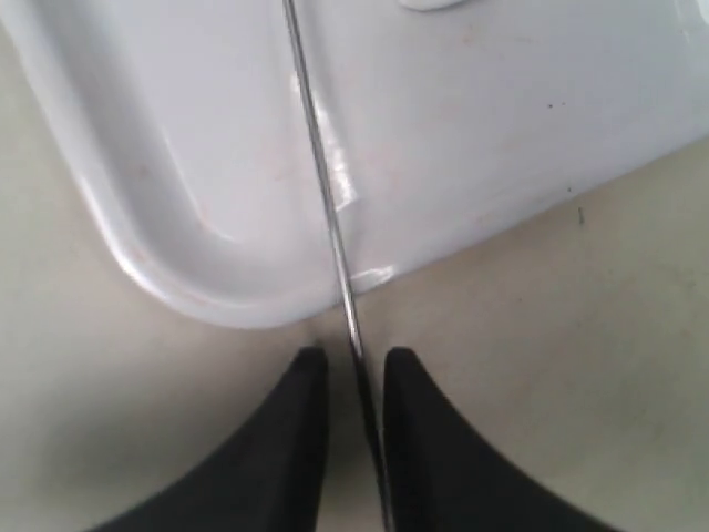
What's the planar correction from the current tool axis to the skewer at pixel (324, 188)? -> 0.8 centimeters to the left, 3.8 centimeters up.
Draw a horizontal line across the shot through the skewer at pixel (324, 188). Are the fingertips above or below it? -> Below.
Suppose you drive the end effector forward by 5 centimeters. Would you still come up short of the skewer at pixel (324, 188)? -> No.
